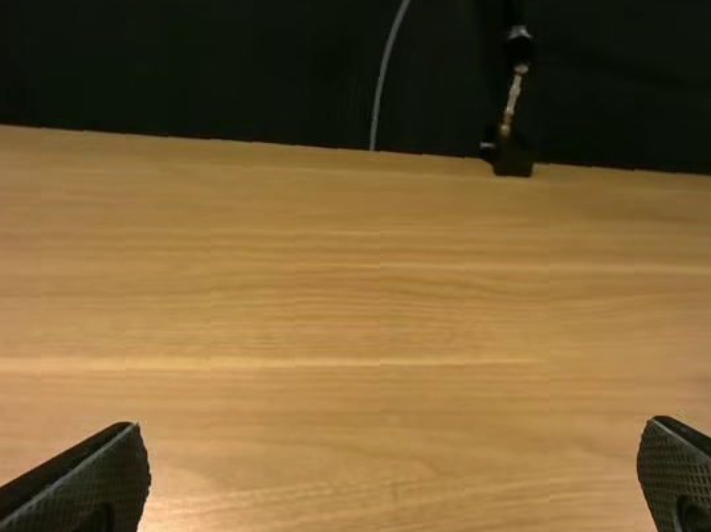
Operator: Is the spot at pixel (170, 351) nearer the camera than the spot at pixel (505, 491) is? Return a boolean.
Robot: false
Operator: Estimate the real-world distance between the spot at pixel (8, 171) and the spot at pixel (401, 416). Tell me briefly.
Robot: About 412 mm, straight-line.
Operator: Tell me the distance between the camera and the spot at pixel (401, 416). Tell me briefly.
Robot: About 284 mm.
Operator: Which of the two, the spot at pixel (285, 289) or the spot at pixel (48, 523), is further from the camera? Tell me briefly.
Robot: The spot at pixel (285, 289).
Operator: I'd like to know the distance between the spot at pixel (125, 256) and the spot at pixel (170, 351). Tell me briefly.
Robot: Roughly 110 mm.
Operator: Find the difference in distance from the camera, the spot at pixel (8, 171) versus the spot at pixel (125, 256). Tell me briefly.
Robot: Roughly 87 mm.
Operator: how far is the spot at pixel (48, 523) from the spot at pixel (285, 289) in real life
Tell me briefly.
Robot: Best guess: 307 mm.
